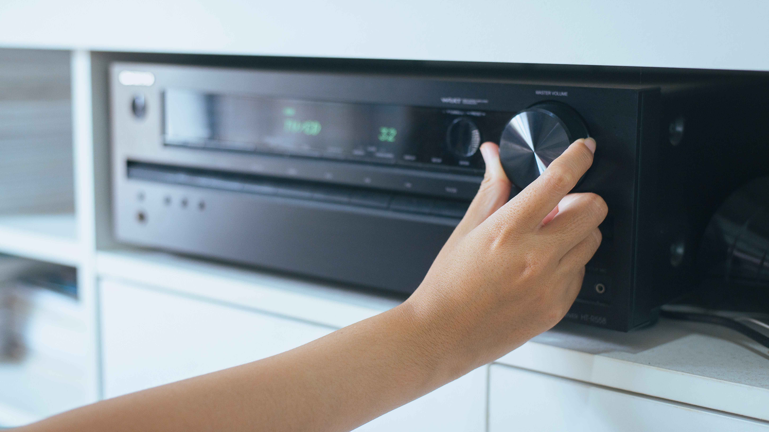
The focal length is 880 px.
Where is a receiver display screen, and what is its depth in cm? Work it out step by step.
Pixel: (324, 129)
Edge pixels: (167, 120), (496, 138)
Apparent size = √((496 − 167)² + (138 − 120)²) = 329 px
True size ≈ 24.0 cm
Distance from the camera = focal length × true size / apparent size = 880 × 24.0 / 329 = 64.2 cm
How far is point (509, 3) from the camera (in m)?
0.543
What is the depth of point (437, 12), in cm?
56.7
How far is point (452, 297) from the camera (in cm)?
49.8
